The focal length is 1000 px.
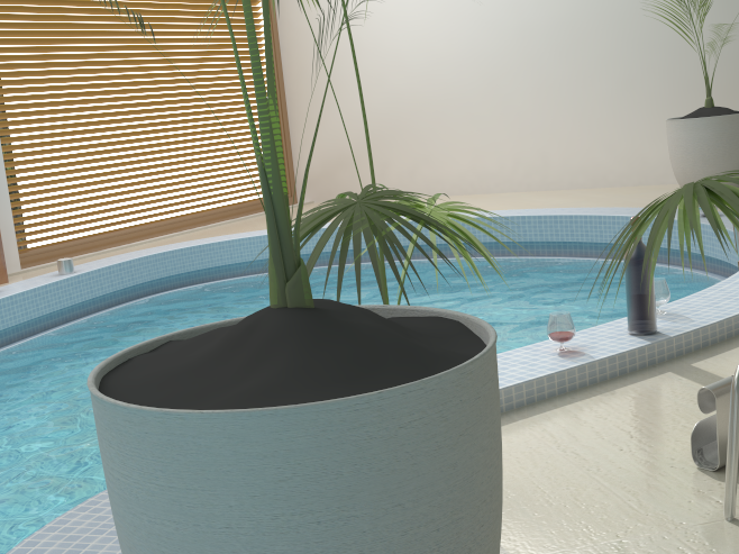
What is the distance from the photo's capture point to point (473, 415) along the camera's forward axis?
145 cm

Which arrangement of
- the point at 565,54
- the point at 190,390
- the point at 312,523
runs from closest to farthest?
1. the point at 312,523
2. the point at 190,390
3. the point at 565,54

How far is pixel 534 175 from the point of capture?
1018 centimetres

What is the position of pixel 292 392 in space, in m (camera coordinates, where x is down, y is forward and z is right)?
(0.16, 1.39, -0.11)

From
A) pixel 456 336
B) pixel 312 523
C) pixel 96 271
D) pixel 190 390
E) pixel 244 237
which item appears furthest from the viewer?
pixel 244 237

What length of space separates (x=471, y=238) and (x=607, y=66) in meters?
7.31

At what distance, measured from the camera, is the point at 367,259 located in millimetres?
8413

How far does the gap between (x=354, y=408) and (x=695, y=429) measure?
5.34ft

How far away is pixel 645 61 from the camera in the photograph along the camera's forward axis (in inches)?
370

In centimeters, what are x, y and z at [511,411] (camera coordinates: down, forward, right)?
(44, 327, 46)

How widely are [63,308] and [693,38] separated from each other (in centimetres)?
600

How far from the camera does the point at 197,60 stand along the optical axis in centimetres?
1058

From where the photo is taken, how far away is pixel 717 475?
260cm

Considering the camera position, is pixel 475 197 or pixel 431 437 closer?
pixel 431 437

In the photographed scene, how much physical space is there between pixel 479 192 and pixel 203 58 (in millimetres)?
3276

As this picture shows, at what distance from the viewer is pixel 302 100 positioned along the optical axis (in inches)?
450

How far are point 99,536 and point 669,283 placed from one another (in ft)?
15.4

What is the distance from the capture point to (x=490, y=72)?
1020 centimetres

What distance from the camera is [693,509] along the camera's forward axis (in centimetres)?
241

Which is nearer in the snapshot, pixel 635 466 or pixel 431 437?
pixel 431 437

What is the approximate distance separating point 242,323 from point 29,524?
7.00ft

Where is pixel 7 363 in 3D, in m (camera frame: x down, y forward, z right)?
(0.52, 5.90, -2.19)

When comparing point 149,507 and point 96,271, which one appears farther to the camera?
point 96,271
